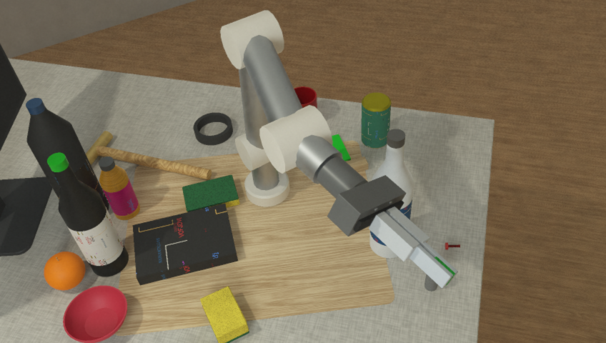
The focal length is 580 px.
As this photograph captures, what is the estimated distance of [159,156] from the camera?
1.406 m

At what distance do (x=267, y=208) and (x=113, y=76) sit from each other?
2.231 ft

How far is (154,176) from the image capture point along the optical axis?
1358 mm

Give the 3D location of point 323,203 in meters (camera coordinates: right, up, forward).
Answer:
(0.044, -0.069, 1.271)

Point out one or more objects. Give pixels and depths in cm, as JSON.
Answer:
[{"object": "book", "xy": [183, 244], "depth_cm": 118.4}, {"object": "bottle", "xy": [118, 189], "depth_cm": 120.5}, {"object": "hammer", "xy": [142, 159], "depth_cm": 136.6}]

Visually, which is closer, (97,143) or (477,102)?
(97,143)

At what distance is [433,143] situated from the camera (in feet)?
4.515

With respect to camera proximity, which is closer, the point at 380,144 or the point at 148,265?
the point at 148,265

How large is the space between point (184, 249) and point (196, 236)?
39 millimetres

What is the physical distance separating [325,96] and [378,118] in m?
1.573

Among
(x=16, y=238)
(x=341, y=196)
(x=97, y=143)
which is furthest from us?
(x=97, y=143)

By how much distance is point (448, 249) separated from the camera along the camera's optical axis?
1.168 m

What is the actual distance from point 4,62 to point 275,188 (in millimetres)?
686

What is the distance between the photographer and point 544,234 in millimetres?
2214

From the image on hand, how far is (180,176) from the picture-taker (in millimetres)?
1353

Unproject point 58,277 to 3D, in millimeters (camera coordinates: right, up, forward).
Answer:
(-467, -203, 1112)

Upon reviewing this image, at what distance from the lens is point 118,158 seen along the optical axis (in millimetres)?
1387

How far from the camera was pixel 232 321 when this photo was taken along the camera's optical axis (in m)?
1.044
